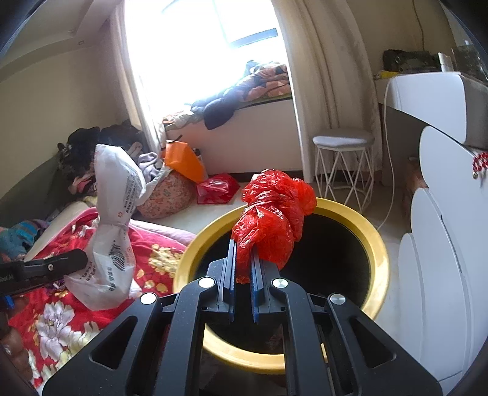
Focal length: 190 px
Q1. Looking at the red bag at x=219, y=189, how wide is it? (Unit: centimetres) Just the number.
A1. 35.8

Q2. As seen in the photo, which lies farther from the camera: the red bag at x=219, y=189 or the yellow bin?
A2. red bag

